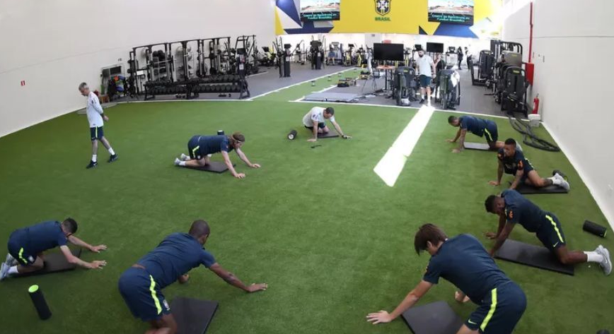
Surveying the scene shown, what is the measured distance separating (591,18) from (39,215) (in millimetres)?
8111

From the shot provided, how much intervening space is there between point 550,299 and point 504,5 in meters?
19.3

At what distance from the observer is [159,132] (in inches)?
396

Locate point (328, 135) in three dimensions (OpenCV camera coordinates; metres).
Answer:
(0.44, -0.61, 8.96)

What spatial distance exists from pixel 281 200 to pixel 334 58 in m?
18.0

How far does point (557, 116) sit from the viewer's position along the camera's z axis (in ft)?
27.6

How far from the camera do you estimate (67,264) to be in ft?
15.4

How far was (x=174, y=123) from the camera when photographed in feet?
35.6

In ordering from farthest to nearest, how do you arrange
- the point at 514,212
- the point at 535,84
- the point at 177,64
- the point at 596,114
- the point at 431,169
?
1. the point at 177,64
2. the point at 535,84
3. the point at 431,169
4. the point at 596,114
5. the point at 514,212

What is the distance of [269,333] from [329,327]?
0.48m

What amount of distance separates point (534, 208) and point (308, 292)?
88.7 inches

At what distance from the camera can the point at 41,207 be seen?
6351 millimetres

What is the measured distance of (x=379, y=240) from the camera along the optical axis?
4919 millimetres

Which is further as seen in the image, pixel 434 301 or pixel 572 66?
pixel 572 66

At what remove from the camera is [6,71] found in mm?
11042

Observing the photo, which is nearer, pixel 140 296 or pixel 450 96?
pixel 140 296

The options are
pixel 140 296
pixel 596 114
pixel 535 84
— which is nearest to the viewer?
pixel 140 296

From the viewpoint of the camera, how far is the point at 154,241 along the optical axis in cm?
523

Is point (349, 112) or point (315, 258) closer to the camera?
point (315, 258)

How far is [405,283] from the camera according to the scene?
13.4ft

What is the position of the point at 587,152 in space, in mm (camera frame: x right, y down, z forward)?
(4025, -205, 6216)

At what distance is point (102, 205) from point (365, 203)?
11.6 feet

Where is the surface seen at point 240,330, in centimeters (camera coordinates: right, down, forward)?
(-52, 131, 360)
